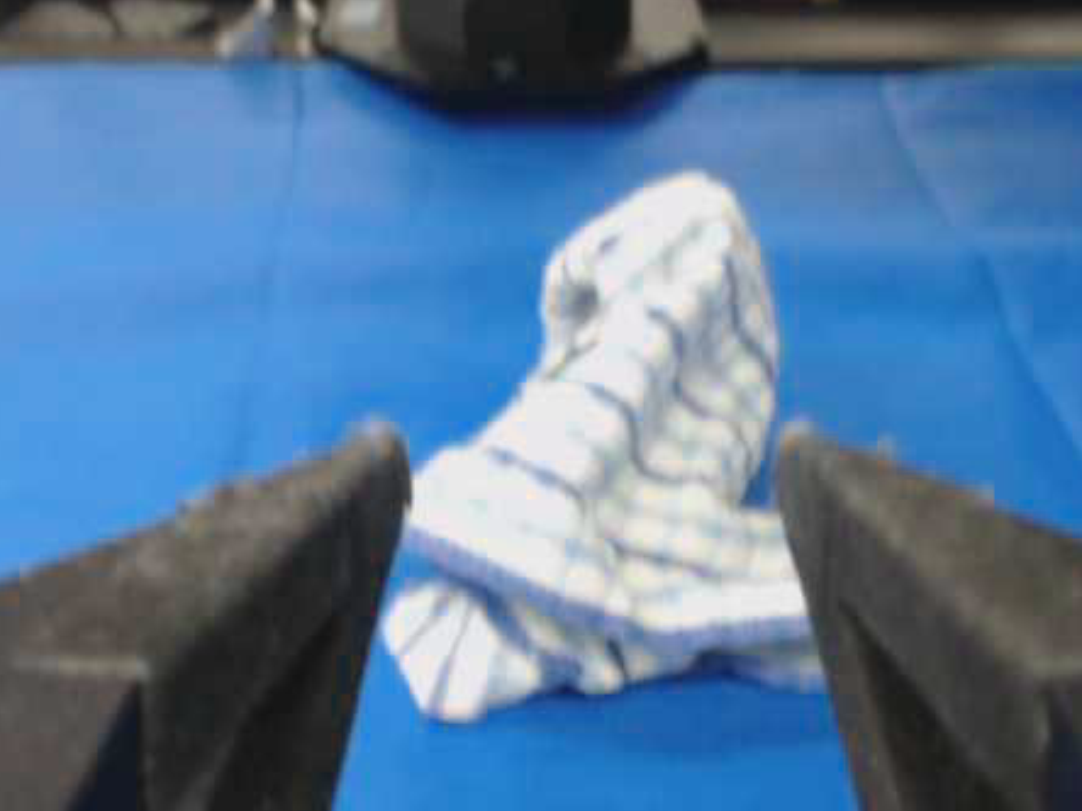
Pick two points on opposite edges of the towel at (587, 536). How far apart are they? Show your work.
Real size: about 12.3 cm
Opposite edges: (552, 257), (608, 692)
Size in pixels = sqrt((608 - 552)^2 + (692 - 257)^2) = 439 px
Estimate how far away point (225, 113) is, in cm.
76.2
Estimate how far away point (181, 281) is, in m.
0.622
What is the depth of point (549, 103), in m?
0.771
